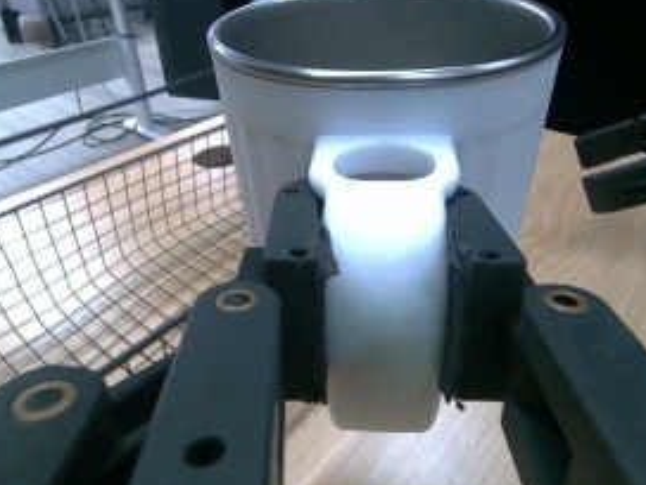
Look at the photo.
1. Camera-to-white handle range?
8.5 centimeters.
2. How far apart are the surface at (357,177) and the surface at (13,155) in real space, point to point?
220.9 centimeters.
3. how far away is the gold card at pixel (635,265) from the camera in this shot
Not in the image.
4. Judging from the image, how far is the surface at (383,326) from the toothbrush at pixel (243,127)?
Can't see any toothbrush.
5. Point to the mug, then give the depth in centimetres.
(383,98), 10.1 centimeters
